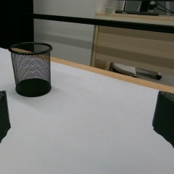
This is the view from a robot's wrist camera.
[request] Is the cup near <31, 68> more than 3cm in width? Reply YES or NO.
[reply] YES
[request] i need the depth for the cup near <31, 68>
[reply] 30.7cm
